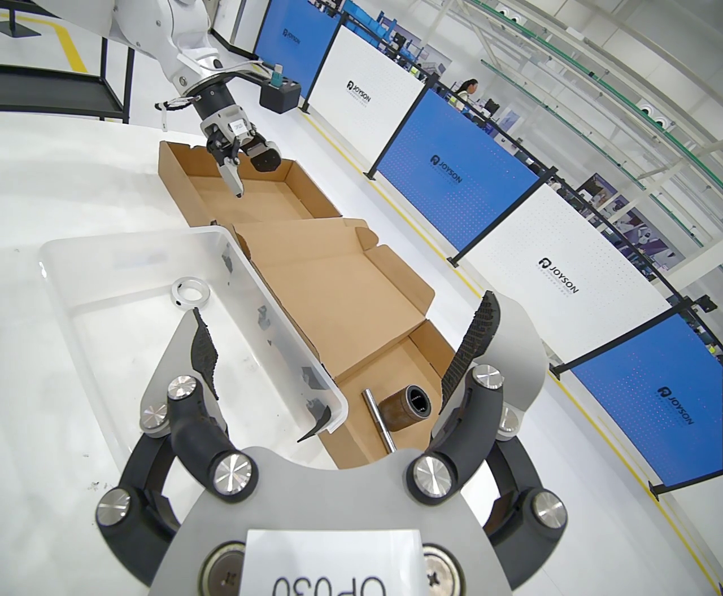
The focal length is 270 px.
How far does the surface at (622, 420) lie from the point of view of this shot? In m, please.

2.170

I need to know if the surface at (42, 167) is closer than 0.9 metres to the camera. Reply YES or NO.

YES

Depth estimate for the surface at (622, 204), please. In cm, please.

338.8

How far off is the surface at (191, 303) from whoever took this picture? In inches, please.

15.1

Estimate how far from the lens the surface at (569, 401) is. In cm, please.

217.7

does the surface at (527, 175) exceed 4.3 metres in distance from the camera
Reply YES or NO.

NO

